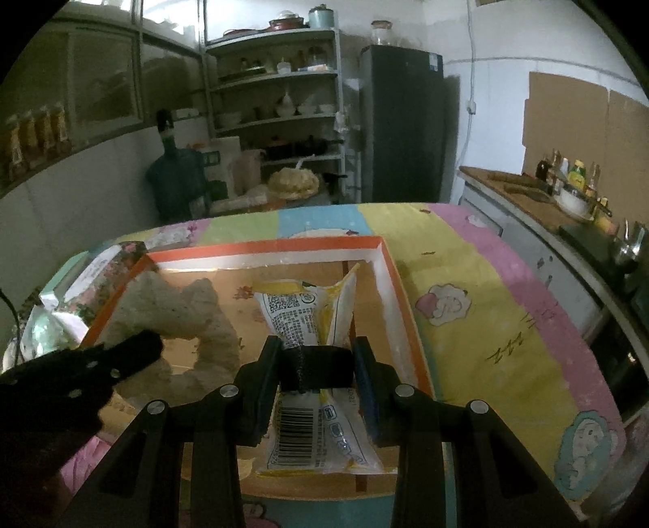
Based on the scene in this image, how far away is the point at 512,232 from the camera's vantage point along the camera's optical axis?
0.671 m

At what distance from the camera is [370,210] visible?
15.49 inches

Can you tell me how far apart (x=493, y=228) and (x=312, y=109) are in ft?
4.881

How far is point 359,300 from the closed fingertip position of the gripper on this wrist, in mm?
105

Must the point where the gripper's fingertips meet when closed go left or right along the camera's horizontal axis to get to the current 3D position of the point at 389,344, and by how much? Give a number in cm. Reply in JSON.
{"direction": "right", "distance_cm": 5.4}

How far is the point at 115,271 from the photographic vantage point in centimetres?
21.8

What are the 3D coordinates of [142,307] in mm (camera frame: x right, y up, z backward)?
(-102, -17, -117)

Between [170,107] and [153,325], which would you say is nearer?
[153,325]

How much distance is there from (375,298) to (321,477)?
160 millimetres

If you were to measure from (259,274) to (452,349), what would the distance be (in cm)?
20.3

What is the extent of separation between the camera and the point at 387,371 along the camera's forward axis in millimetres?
93

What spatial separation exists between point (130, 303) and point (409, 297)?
22.5 centimetres

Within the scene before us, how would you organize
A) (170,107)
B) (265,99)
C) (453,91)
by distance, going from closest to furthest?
1. (170,107)
2. (453,91)
3. (265,99)

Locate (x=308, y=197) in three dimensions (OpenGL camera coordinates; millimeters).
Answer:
(-57, 394, -1185)

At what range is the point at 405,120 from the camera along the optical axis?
4.747ft

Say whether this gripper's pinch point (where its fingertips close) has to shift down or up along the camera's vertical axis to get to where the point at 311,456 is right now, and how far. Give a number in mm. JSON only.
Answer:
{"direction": "down", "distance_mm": 36}

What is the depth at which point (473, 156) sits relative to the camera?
1.437 metres

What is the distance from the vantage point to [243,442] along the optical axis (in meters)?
0.063

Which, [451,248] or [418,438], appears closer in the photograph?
[418,438]

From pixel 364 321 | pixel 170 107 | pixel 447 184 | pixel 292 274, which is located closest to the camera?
pixel 364 321

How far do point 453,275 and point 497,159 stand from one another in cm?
158.1

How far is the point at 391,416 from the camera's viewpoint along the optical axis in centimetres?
6.9

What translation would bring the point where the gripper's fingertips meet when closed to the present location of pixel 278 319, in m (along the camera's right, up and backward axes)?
(-0.021, 0.016, 0.008)

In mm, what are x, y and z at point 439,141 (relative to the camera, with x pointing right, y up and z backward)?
(928, 1053, -1576)

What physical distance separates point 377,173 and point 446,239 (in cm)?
158.4

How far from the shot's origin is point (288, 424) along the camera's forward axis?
9.0 cm

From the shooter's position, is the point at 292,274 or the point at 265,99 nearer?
the point at 292,274
